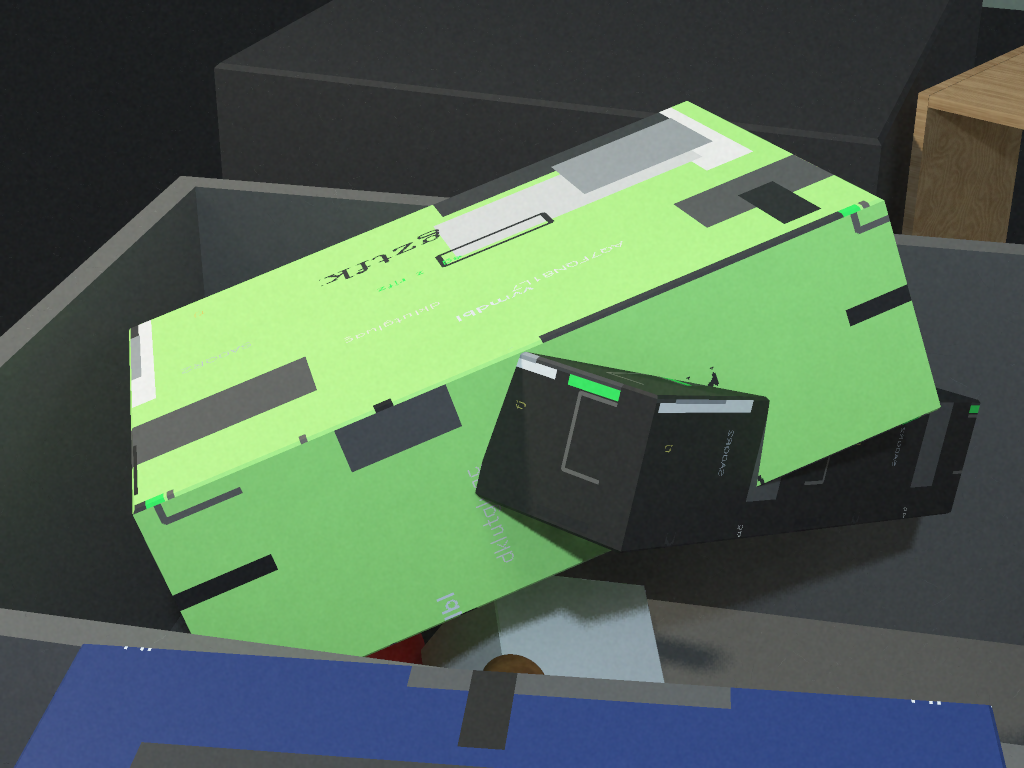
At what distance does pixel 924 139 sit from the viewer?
4.385 feet

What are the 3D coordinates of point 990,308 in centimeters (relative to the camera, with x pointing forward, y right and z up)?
(61.3, 17.4, 2.7)

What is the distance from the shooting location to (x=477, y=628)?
553mm

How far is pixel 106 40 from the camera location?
4.284m

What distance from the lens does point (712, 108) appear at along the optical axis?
1.333 meters

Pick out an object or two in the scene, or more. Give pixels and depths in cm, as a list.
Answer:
- box (696, 461): 41.3 cm

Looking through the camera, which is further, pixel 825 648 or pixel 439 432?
pixel 825 648

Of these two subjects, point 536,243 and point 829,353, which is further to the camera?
point 536,243

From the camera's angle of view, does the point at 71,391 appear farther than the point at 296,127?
No

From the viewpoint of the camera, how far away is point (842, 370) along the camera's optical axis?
0.436m

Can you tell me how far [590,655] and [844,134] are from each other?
2.669ft

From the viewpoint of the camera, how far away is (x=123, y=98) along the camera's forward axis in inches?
151.92

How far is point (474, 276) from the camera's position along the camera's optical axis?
0.478m

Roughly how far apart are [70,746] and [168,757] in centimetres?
1.7

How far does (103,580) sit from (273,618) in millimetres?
207

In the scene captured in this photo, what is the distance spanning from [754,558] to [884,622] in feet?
0.193

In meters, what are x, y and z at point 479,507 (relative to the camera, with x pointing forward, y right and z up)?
(0.426, -0.008, -0.031)

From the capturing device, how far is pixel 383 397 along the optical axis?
418 mm
